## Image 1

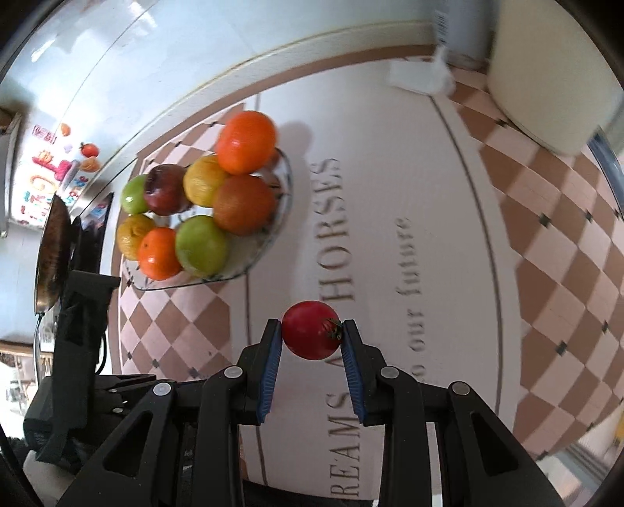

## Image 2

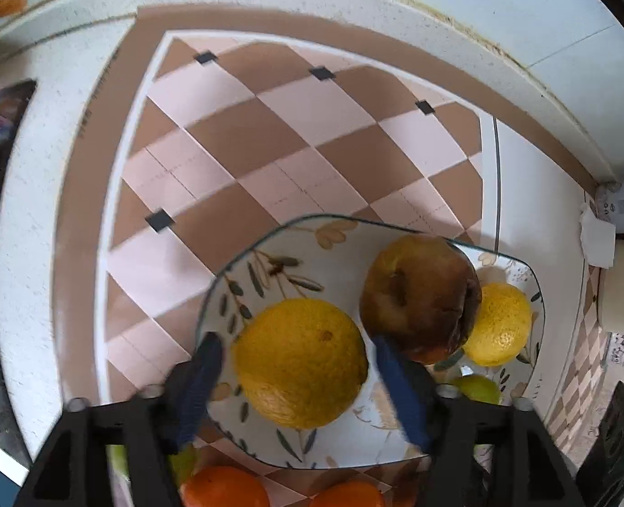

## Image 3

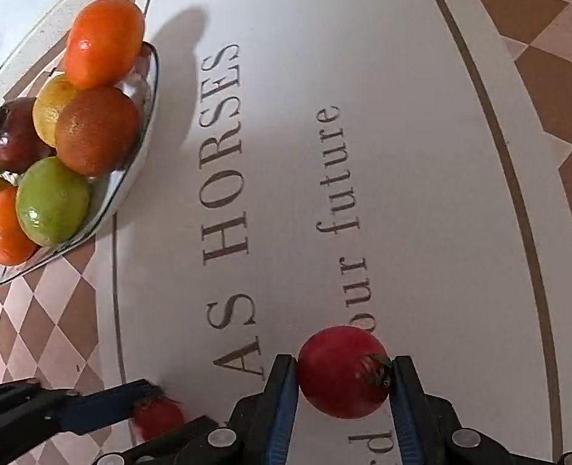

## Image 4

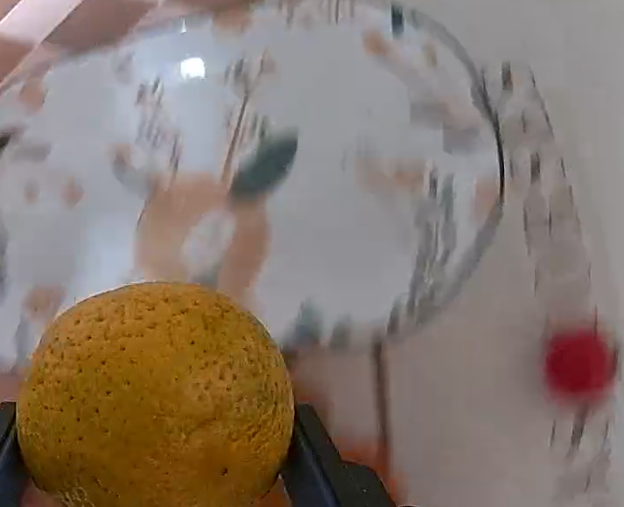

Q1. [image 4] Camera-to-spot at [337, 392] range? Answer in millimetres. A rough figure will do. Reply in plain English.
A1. About 218 mm from the camera.

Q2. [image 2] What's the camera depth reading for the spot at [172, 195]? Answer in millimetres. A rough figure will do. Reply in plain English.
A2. Somewhere near 149 mm.

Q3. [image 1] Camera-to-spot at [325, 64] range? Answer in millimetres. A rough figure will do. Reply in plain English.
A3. Depth: 267 mm.

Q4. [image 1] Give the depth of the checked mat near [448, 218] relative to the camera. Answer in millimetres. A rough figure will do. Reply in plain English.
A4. It's 179 mm away.

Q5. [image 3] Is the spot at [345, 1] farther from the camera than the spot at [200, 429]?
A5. Yep.

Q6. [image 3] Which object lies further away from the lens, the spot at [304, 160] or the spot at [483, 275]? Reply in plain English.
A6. I'd go with the spot at [304, 160].

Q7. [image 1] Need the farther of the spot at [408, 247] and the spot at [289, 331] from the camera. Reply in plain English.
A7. It would be the spot at [408, 247].

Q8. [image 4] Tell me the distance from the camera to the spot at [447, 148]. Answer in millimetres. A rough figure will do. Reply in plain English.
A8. That's 221 mm.

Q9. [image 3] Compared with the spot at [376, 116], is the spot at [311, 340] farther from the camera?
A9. Nope.

